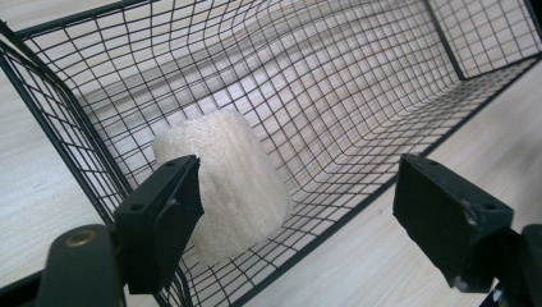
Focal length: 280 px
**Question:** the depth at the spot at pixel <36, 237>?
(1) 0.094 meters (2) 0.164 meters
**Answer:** (2)

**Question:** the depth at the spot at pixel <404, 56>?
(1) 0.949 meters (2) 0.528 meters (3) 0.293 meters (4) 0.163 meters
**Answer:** (3)

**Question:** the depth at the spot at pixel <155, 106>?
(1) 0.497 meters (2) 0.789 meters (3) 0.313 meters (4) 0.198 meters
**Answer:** (4)

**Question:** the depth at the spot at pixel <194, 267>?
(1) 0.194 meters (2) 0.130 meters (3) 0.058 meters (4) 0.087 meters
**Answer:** (1)

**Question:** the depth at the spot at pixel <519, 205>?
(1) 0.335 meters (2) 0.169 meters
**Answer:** (1)

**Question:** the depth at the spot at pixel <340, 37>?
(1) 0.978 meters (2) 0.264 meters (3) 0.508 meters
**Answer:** (2)

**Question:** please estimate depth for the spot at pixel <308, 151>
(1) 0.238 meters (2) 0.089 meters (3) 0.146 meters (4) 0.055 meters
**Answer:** (1)

